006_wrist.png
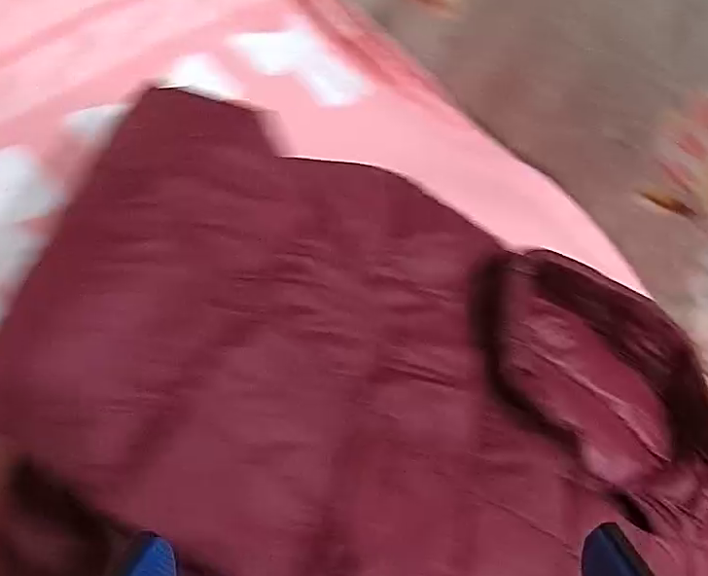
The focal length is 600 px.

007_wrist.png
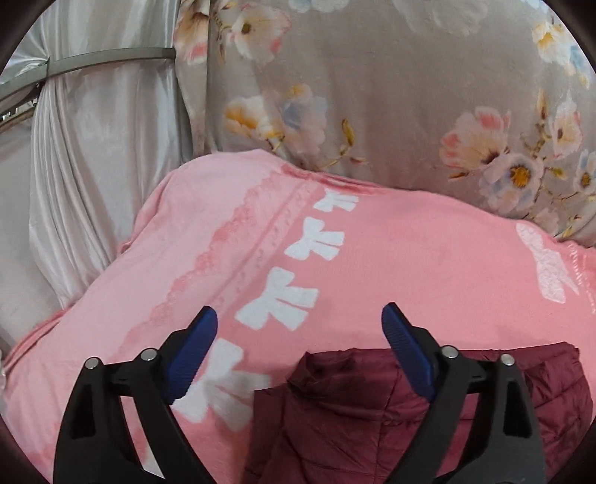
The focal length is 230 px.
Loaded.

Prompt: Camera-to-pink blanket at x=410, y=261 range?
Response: around 379 millimeters

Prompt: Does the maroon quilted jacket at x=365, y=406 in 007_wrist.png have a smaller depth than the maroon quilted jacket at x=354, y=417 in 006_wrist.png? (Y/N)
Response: Y

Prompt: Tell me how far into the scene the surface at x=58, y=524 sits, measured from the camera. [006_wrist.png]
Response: around 145 millimeters

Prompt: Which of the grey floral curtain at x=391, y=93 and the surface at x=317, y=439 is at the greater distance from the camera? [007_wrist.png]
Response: the grey floral curtain at x=391, y=93

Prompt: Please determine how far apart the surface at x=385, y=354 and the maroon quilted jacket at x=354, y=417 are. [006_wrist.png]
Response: around 45 millimeters

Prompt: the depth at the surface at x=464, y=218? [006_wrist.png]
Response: around 367 millimeters

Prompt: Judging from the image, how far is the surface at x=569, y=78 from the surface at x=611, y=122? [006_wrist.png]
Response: around 48 millimeters

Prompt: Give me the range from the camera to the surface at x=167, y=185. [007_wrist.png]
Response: around 489 millimeters

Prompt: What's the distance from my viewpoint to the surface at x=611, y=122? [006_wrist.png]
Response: around 437 millimeters

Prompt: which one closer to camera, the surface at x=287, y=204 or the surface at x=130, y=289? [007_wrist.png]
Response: the surface at x=130, y=289

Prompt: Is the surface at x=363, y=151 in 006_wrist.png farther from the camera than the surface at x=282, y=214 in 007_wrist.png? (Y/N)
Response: N

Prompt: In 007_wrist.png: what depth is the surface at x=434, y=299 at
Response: around 311 millimeters

